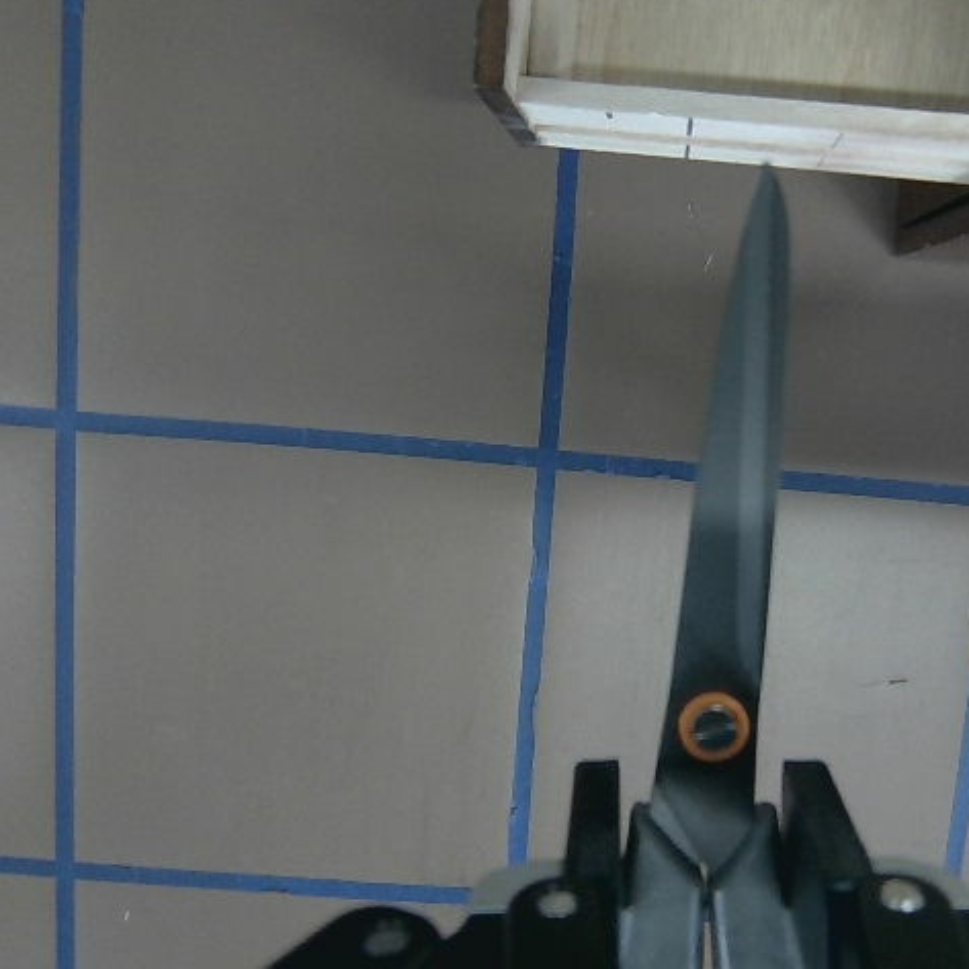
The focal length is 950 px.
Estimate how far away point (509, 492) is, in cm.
48.5
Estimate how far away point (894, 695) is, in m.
0.507
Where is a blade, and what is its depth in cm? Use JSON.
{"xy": [699, 799], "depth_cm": 14.1}
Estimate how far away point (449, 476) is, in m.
0.482
